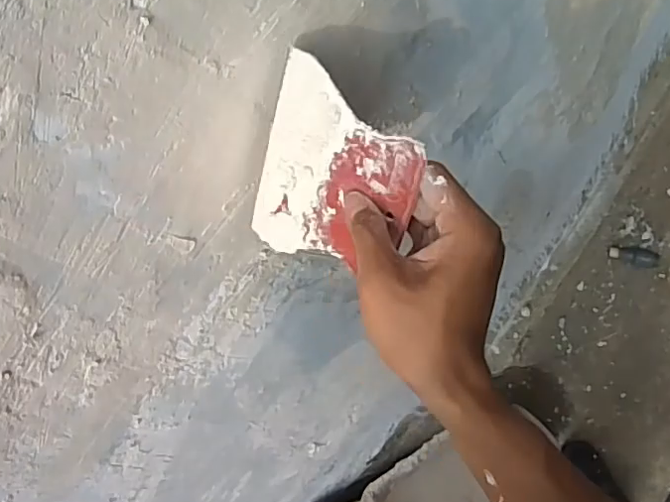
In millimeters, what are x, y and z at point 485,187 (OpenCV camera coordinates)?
(180, -77, 715)

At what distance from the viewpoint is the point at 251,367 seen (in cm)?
53.7

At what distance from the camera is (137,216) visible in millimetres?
333

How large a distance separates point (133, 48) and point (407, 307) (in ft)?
0.584

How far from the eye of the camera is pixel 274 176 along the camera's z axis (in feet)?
1.201

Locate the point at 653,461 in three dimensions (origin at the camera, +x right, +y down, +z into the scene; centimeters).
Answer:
(73.3, 49.7, 121.5)

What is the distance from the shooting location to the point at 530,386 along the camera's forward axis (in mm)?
1384

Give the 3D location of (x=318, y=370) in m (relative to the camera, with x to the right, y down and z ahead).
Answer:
(-0.019, 0.128, 0.649)

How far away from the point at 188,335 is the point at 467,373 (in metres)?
0.231

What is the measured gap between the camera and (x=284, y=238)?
0.374 metres

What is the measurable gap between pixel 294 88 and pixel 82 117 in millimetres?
122

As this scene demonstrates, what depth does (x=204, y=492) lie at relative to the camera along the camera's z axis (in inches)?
24.09

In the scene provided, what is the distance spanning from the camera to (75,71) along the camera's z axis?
9.81 inches

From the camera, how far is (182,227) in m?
0.366

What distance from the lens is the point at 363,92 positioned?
42.6 cm

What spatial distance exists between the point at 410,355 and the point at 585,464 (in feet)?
3.857

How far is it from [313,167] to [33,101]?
15.8 cm
